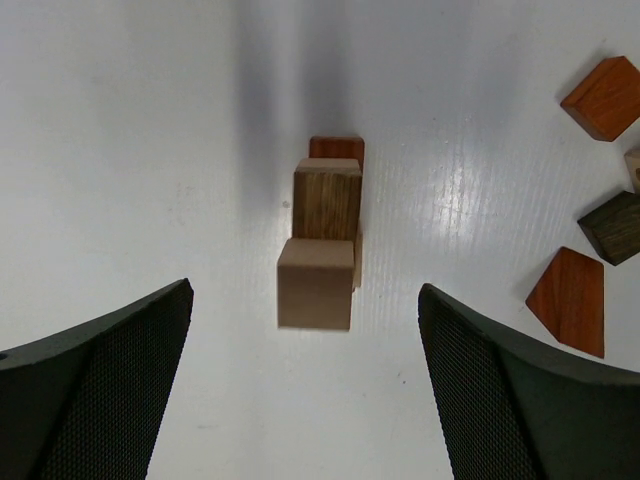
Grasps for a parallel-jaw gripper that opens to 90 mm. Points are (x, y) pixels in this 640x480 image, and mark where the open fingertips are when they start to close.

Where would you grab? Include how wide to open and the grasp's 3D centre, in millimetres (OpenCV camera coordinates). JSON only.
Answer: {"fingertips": [[263, 232], [378, 242]], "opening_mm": 53, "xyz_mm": [1, -2, 178]}

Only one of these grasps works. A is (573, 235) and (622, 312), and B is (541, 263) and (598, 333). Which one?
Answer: B

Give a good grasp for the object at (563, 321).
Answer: [[532, 278], [608, 307]]

